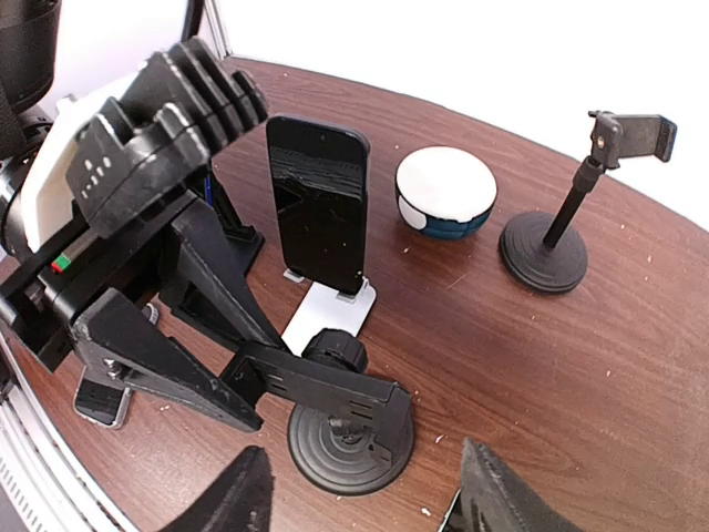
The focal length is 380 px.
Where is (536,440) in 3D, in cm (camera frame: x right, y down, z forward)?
(16.6, 16.6, 30.0)

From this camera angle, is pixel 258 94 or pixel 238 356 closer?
pixel 258 94

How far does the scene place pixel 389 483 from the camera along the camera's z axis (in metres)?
0.287

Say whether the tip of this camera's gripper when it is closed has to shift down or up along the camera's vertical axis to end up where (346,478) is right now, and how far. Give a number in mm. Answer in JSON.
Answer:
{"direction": "down", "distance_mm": 129}

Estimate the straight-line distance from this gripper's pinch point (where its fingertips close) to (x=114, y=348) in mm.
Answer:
84

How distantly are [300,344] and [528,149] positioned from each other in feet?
1.416

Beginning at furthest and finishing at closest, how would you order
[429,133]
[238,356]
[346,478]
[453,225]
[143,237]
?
[429,133] > [453,225] > [346,478] > [238,356] > [143,237]

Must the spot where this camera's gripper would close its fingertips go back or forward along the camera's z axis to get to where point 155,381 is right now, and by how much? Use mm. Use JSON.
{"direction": "forward", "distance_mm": 27}

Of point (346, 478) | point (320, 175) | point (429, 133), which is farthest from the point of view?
point (429, 133)

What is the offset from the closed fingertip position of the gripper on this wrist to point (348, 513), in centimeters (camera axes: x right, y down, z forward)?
(-1.2, 16.2, 18.4)

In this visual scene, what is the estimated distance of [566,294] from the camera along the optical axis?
1.249 feet

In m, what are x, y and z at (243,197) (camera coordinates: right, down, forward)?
(-0.155, -0.087, 0.479)

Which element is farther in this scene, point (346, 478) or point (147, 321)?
point (346, 478)

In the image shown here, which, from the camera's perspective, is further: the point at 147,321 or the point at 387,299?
the point at 387,299

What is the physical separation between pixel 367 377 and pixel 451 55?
563mm

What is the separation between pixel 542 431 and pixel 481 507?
0.969 feet

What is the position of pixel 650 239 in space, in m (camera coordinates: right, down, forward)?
(0.406, -0.033, 0.416)

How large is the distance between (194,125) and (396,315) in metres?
0.335

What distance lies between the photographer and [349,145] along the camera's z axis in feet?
0.690

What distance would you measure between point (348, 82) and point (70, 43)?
20.91 inches

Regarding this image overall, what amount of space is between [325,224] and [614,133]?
8.55 inches

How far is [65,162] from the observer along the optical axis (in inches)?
2.80

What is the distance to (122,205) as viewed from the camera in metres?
0.068

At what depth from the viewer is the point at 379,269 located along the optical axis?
409 millimetres

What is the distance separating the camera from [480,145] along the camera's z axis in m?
0.517

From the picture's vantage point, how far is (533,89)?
1.613 feet

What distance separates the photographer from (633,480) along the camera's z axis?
262mm
